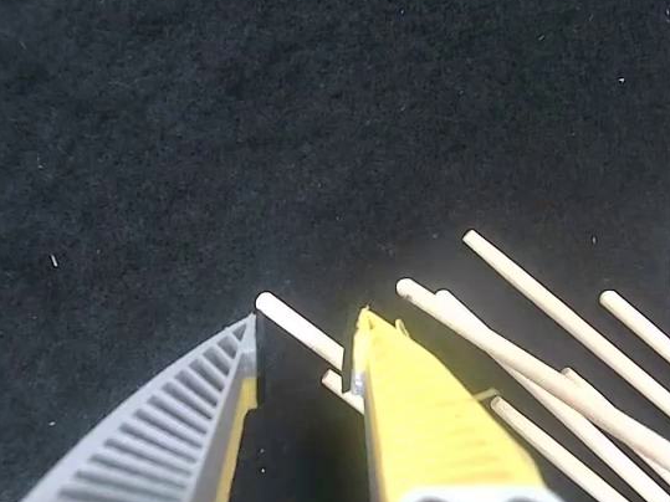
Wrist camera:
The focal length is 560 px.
Q1. What's the distance to point (x=456, y=46) from the camera position?
A1. 19.1 cm.

Q2. Point (x=627, y=183) or point (x=62, y=398), farther from camera?
A2. Point (x=627, y=183).

Q3. Please report the distance between the lens and point (x=625, y=403).
A3. 17.5 cm.

Q4. Tell me the distance from the viewpoint to point (x=548, y=311).
A4. 17.6 cm.

Q5. Point (x=281, y=169) — depth?
A5. 17.2 cm.

Q6. Checking: how far is point (x=256, y=334) from my camera right now?
A6. 12.2 cm.

Q7. Distance, point (x=627, y=183) to point (x=548, y=311)?
A7. 5.4 cm.

